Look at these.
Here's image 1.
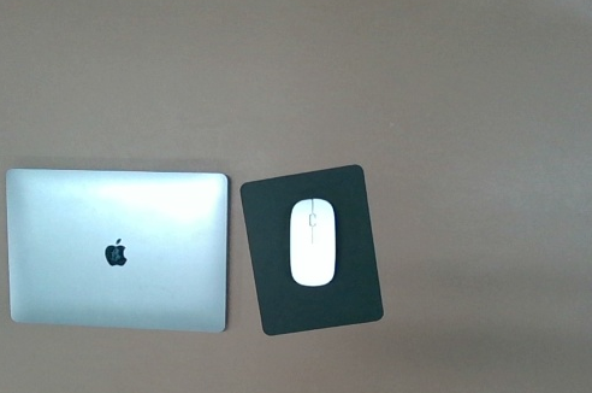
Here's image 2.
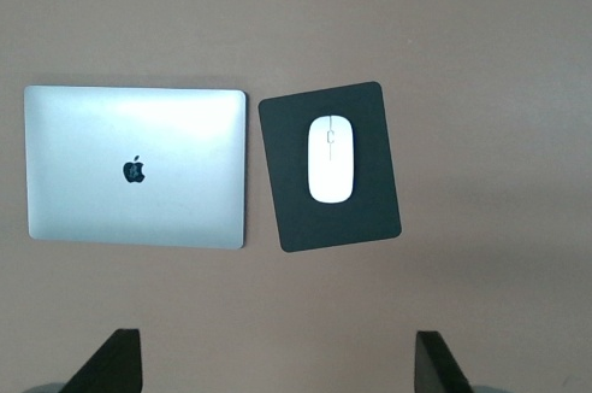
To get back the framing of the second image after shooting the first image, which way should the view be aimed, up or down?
down
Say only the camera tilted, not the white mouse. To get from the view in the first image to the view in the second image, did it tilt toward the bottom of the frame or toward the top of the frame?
toward the bottom of the frame
